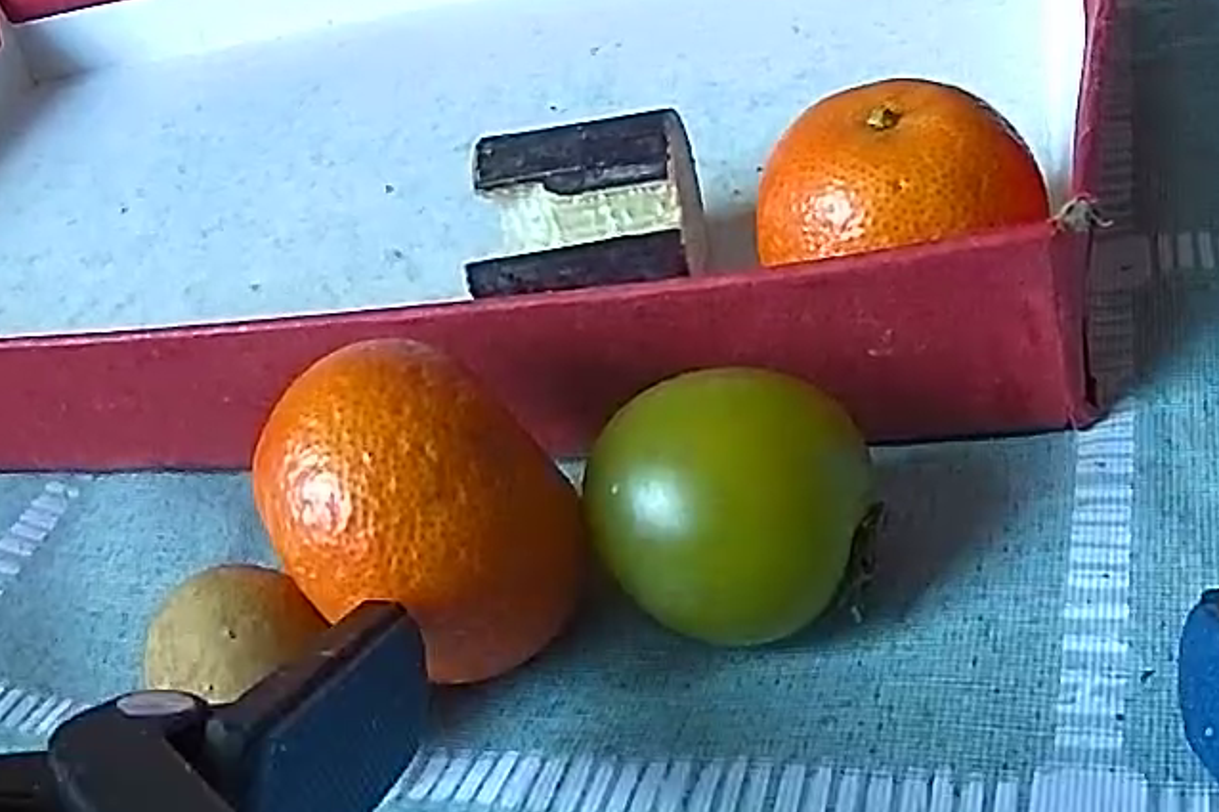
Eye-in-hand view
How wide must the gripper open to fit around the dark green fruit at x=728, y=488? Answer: 3 cm
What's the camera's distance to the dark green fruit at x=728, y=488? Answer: 16 cm
